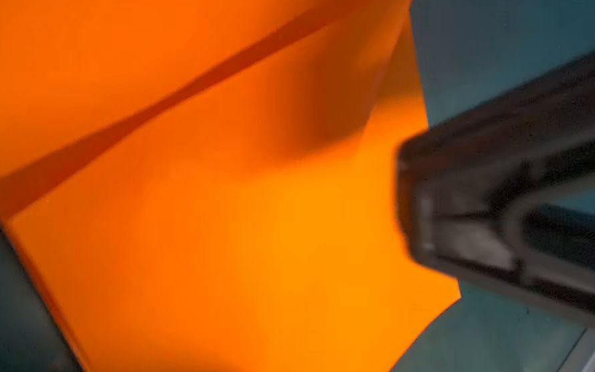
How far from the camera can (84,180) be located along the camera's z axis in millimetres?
66

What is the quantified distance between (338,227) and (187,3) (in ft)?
0.198

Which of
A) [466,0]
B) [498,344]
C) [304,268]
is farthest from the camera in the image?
[498,344]

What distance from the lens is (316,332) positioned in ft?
0.363

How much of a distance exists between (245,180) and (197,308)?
0.081 feet

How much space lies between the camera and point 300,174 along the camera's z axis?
0.318 feet

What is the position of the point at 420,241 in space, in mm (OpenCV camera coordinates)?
(19, 8, 74)

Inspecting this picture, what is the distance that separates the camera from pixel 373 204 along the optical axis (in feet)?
0.380

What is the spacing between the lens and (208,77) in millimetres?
76

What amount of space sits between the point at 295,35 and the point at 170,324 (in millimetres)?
57

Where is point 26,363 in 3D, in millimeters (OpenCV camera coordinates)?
(-42, 25, 67)

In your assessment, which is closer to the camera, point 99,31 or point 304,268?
point 99,31

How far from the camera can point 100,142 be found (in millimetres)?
66

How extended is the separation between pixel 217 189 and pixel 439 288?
0.089 m

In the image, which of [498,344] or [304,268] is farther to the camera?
[498,344]

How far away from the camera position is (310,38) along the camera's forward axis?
0.296ft

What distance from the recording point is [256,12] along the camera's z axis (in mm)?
80

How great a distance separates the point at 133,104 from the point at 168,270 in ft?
0.095

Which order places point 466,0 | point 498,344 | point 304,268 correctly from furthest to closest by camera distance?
point 498,344, point 466,0, point 304,268

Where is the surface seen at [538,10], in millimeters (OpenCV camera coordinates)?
(81, -56, 159)

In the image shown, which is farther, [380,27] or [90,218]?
[380,27]

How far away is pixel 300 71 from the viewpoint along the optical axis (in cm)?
9.0

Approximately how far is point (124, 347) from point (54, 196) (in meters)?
0.028
